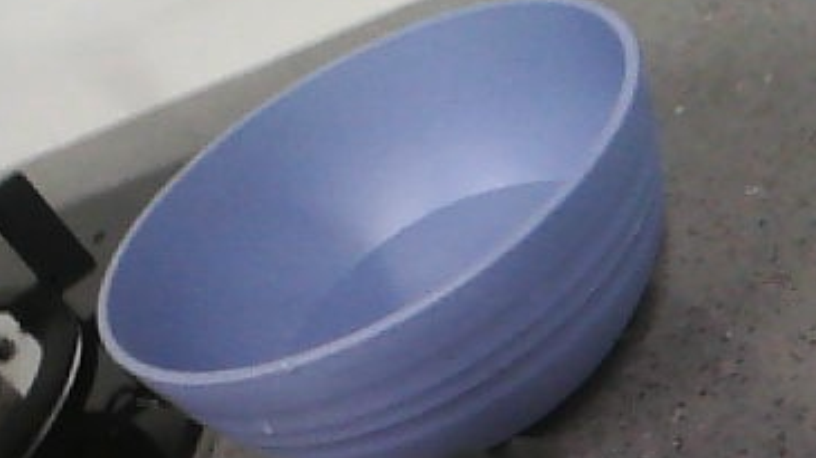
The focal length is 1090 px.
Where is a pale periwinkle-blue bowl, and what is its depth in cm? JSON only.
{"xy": [408, 253], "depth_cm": 34.1}
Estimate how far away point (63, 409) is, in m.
0.37
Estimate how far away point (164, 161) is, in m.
0.53
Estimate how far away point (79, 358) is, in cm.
39.3
